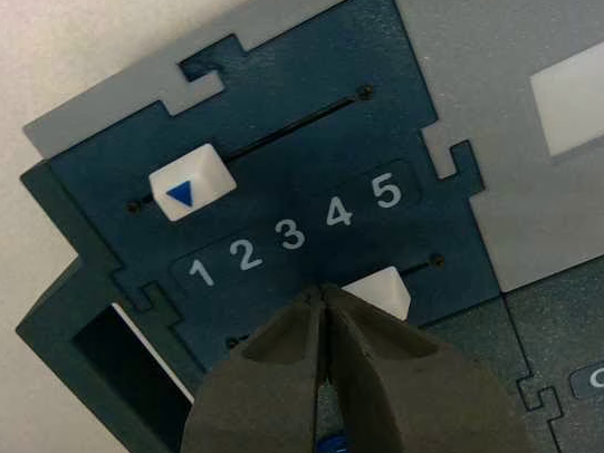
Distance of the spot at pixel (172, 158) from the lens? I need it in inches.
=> 5.1 in
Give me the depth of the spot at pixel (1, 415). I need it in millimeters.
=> 292 mm
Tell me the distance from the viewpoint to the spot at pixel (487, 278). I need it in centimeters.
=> 14.9 cm
